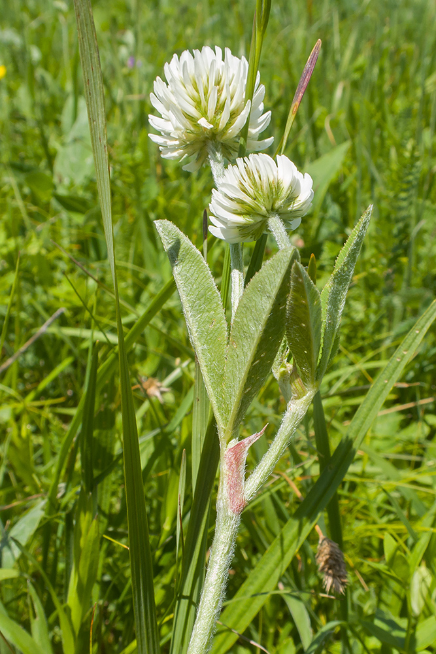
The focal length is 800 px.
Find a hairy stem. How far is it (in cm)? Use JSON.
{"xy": [278, 443], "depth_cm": 15.9}
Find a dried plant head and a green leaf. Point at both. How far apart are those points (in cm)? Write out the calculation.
Dried plant head: at (331, 566), depth ≈ 17.9 cm
Green leaf: at (199, 309), depth ≈ 16.8 cm
Difference in the image plane ≈ 6.5 cm
Depth difference = 17.9 − 16.8 = 1.1 cm
Total distance = √(difference in the image plane² + depth difference²) = √(6.5² + 1.1²) = 6.6 cm
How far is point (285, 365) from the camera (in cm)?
17.0
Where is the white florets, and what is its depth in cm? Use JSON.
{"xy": [206, 106], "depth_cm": 17.5}
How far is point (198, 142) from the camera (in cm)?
18.1
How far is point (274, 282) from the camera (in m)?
0.152
